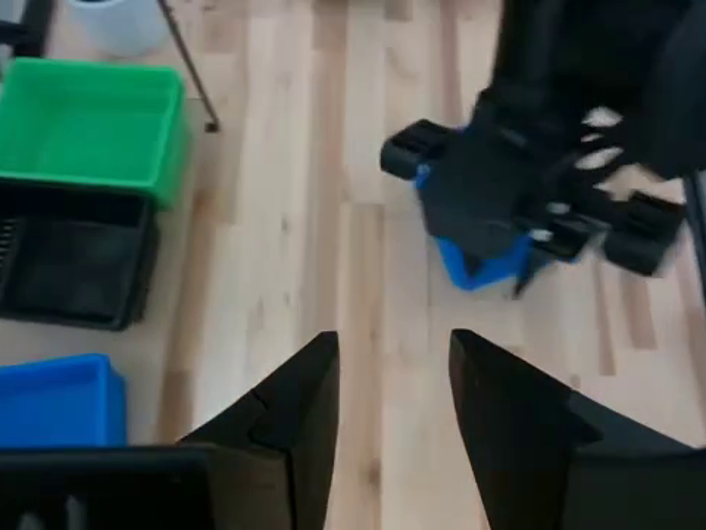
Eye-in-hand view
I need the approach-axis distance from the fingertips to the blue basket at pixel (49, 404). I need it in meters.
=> 0.244 m
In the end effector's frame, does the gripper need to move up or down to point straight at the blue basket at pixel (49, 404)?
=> down
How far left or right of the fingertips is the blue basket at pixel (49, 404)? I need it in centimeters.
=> left by 26.9 cm
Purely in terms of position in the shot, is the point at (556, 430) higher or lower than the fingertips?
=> lower
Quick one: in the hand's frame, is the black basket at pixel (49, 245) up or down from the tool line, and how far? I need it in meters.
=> down by 0.075 m
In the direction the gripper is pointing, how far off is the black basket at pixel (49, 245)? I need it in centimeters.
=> 33.1 cm
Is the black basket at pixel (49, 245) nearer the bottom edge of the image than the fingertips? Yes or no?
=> no
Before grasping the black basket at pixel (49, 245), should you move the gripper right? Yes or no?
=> no
